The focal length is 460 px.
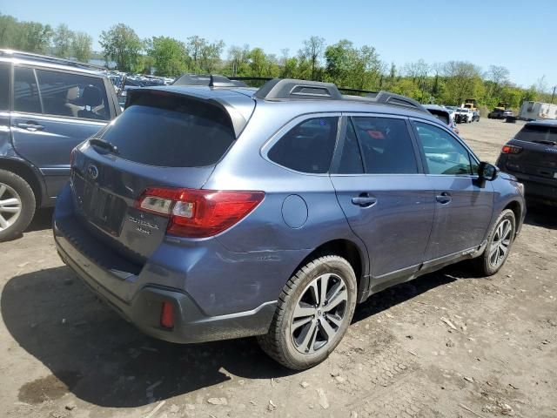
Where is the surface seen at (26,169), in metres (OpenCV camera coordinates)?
(-2.65, -0.42, 4.80)

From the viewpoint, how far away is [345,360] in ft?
10.7

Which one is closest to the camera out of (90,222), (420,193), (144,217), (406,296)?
(144,217)

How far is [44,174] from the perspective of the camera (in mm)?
4875

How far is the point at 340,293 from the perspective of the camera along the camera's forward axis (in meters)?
3.15

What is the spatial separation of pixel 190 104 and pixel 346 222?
124 cm

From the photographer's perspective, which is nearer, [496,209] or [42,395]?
[42,395]

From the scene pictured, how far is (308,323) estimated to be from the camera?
300cm

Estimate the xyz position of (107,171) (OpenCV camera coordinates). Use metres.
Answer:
(-1.05, -0.23, 2.80)

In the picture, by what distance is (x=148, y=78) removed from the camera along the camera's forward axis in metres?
27.4

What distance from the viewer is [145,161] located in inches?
105

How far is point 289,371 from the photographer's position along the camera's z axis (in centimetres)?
306

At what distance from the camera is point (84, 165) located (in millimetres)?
3084

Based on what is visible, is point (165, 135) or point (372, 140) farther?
point (372, 140)

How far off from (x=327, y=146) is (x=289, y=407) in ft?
5.44

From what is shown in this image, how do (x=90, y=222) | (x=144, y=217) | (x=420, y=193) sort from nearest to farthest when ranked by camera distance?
(x=144, y=217)
(x=90, y=222)
(x=420, y=193)

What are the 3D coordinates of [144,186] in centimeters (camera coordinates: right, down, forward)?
(-74, -12, 252)

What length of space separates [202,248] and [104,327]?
1.47 meters

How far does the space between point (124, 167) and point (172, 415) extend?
4.73 feet

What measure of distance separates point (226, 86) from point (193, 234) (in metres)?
1.48

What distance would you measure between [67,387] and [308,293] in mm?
1552

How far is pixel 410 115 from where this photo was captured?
383 cm
